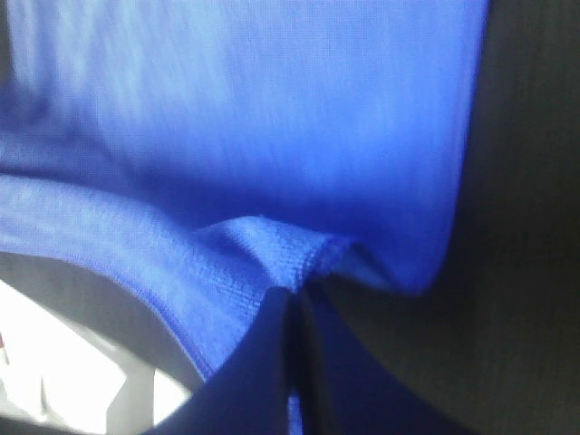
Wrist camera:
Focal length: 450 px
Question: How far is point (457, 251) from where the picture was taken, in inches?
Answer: 6.3 in

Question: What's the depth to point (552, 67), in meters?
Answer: 0.133 m

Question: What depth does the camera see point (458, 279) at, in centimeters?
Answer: 16.2 cm

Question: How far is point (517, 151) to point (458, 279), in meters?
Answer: 0.049 m

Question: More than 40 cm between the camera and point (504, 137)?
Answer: nope

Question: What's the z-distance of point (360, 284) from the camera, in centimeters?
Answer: 18.4 cm

